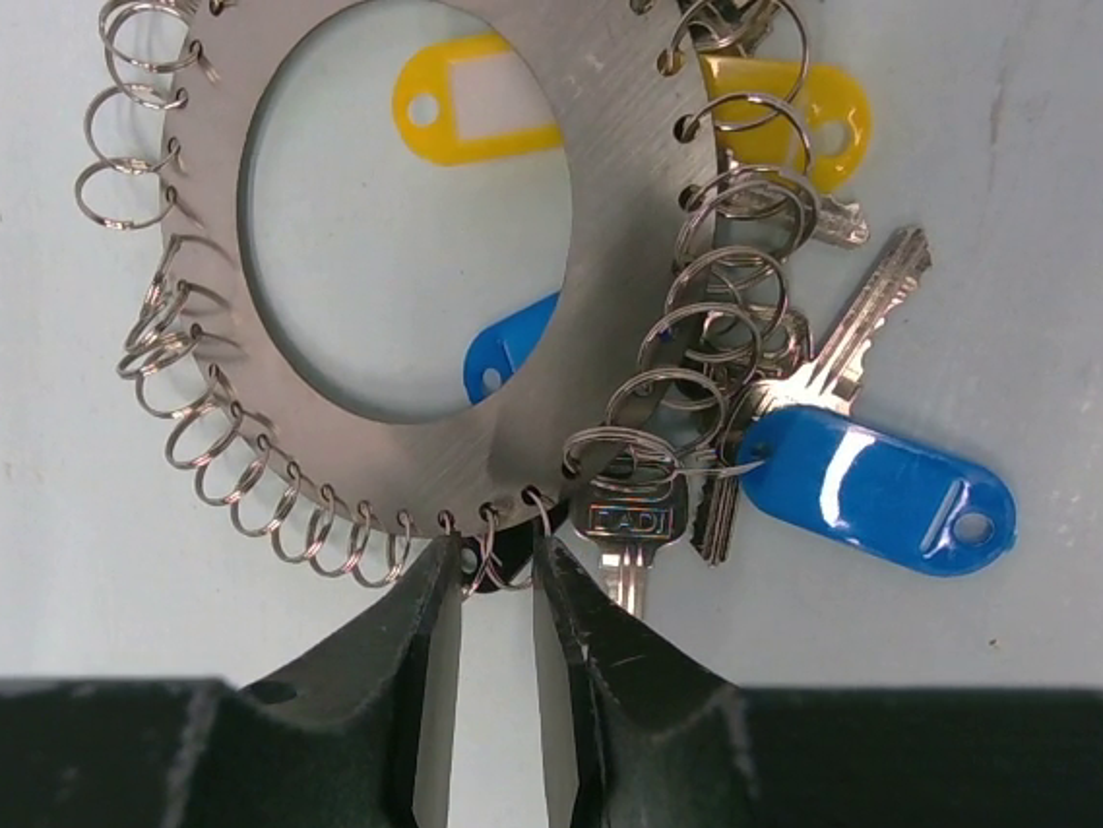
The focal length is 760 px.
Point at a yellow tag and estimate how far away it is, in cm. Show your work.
Position in the image: (466, 105)
Opposite edges: (458, 39), (484, 160)
Apparent size = √((484 - 458)² + (160 - 39)²) = 124 px
Physical size ≈ 2.4 cm
Distance = focal length × physical size / apparent size = 760 × 2.4 / 124 = 14.7 cm
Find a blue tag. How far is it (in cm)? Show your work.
Position in the image: (896, 499)
Opposite edges: (743, 444), (1013, 542)
Apparent size = √((1013 - 743)² + (542 - 444)²) = 287 px
Physical size ≈ 4.9 cm
Distance = focal length × physical size / apparent size = 760 × 4.9 / 287 = 13.0 cm
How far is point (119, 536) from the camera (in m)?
0.230
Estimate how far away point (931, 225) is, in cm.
13.1
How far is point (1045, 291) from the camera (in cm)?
12.6
